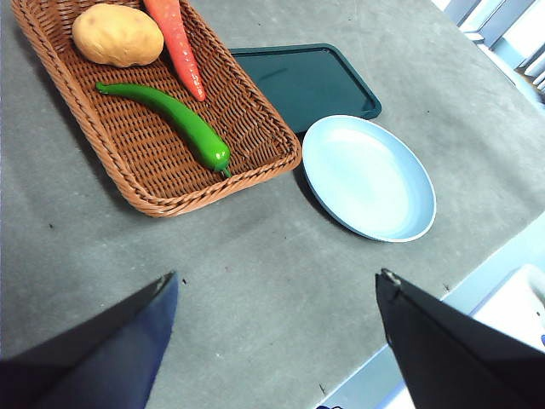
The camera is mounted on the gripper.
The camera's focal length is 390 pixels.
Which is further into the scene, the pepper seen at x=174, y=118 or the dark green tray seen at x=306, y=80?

the dark green tray

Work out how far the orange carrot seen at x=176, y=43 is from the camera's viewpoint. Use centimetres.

44.7 centimeters

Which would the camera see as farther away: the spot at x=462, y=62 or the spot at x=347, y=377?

the spot at x=462, y=62

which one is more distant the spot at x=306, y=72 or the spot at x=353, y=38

the spot at x=353, y=38

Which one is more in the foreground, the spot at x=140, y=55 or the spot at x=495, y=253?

the spot at x=140, y=55

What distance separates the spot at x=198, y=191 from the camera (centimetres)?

33.4 centimeters

